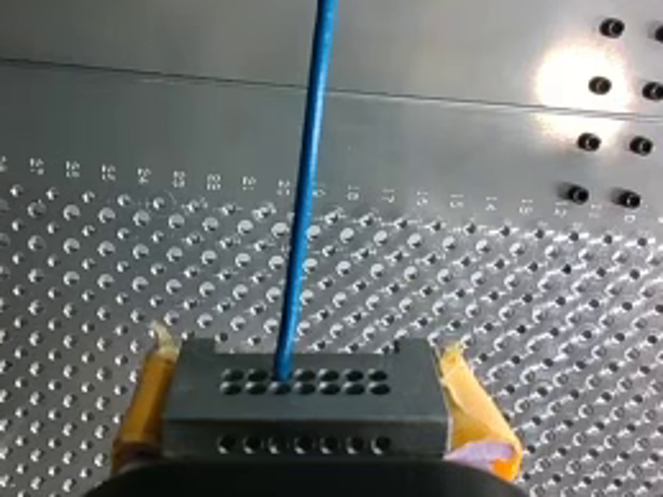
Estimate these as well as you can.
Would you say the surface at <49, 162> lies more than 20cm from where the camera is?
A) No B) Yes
B) Yes
